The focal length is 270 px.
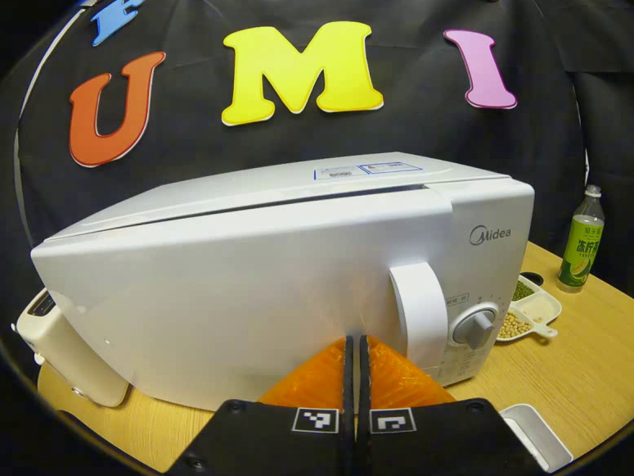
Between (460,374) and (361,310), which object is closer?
(361,310)

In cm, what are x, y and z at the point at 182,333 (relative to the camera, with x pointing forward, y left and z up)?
(13.7, 8.6, -6.6)

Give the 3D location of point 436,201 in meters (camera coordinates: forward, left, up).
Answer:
(0.113, -0.056, 0.020)

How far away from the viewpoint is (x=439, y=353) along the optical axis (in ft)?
0.383

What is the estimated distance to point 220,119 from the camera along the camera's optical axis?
0.453 meters

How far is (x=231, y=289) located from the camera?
123mm

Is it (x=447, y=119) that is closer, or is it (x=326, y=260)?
(x=326, y=260)

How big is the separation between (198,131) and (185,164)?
78 millimetres

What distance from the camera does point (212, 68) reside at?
409 mm

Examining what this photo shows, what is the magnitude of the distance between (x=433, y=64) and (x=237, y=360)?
0.671m

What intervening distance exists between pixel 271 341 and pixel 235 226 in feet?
0.255

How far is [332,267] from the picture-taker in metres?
0.121

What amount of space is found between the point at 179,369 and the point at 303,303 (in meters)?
0.128

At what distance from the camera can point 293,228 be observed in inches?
4.41

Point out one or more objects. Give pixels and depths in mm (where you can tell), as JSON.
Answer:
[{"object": "handle", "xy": [419, 314], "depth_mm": 110}, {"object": "wooden table", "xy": [603, 355]}]

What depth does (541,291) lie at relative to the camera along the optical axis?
0.950ft

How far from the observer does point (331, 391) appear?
0.295 feet

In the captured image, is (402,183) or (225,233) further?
(402,183)
